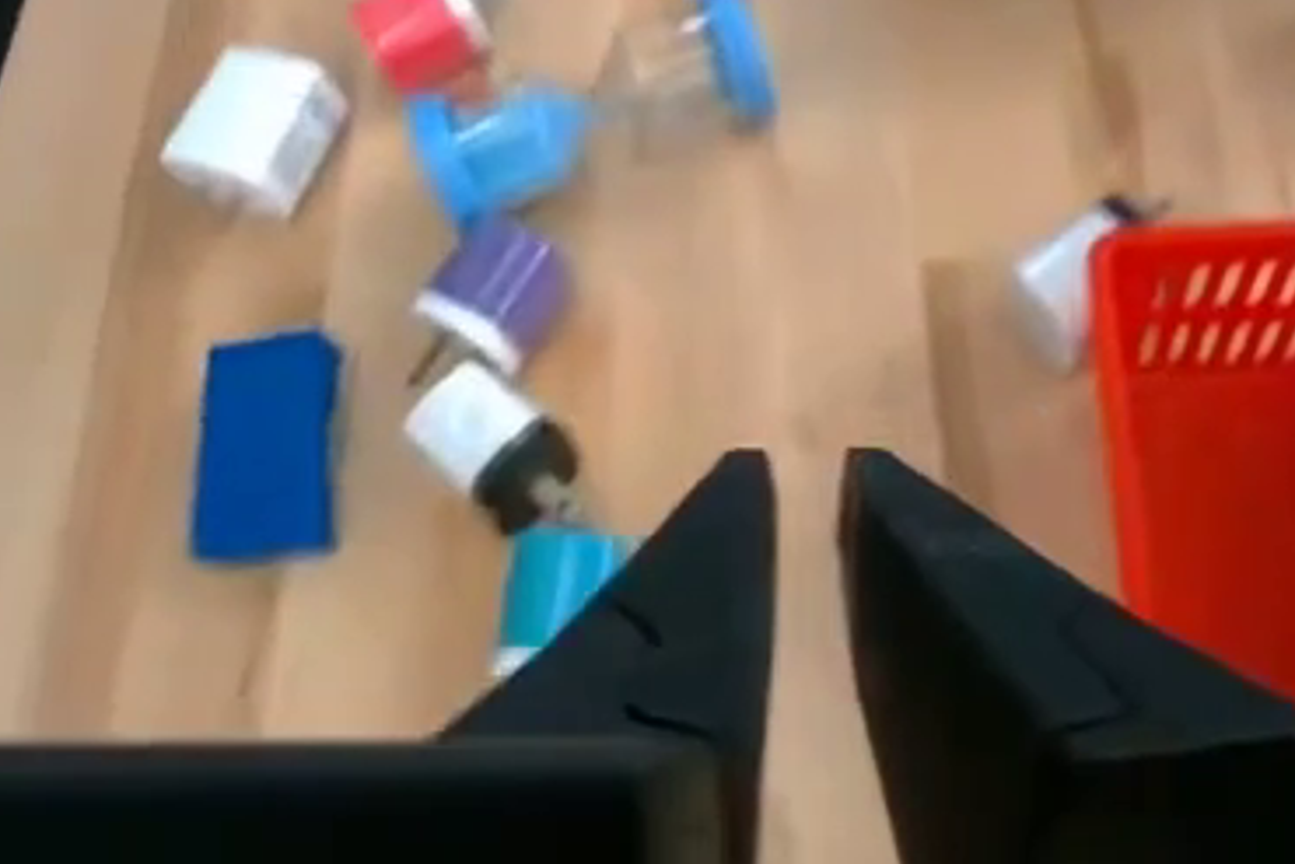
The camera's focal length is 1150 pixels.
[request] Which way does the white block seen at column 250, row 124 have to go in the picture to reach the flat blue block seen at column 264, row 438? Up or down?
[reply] down
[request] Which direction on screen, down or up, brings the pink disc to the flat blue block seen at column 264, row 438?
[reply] down
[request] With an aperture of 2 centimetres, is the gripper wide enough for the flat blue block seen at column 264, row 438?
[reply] no
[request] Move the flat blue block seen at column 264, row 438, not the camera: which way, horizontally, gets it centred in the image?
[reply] right
